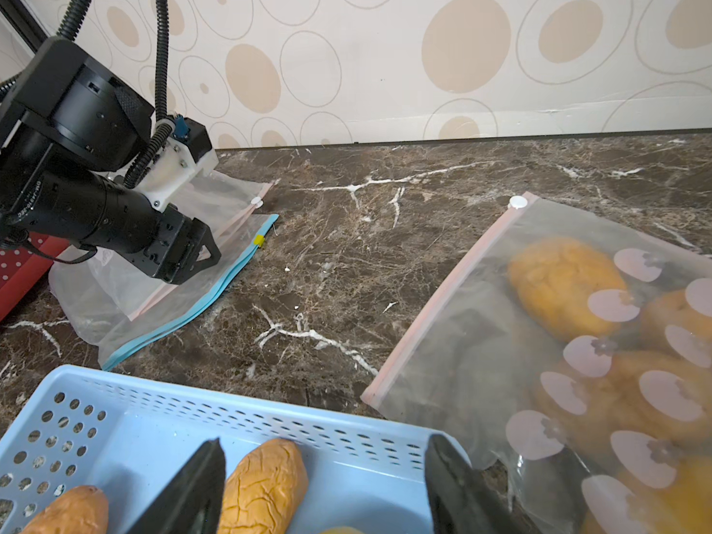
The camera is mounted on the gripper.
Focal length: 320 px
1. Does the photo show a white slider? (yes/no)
yes
